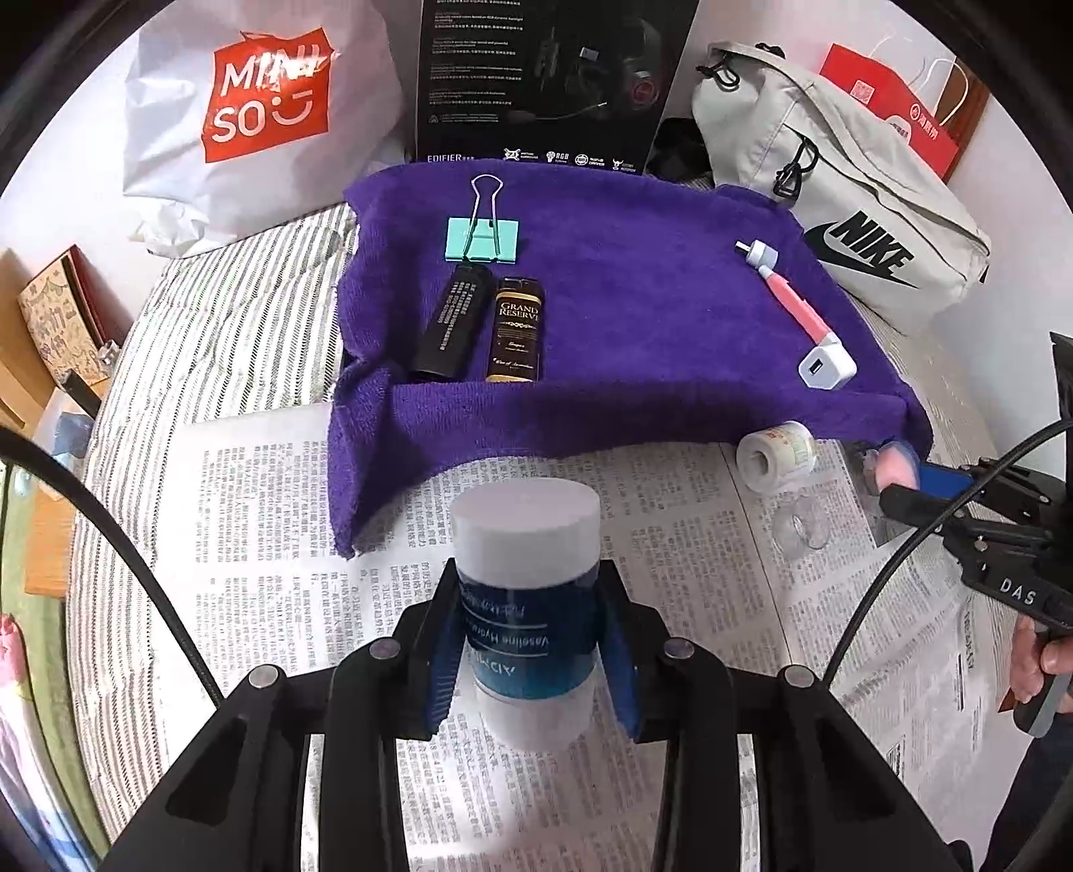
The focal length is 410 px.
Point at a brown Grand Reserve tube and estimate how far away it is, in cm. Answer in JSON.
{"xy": [518, 328], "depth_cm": 18.6}
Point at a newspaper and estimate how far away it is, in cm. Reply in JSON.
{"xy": [269, 535], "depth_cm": 14.2}
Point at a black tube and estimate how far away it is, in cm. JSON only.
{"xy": [448, 322], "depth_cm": 18.2}
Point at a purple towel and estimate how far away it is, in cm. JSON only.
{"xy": [636, 322], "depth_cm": 21.4}
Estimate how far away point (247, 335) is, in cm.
18.7
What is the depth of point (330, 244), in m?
0.229
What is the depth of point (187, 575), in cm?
12.7
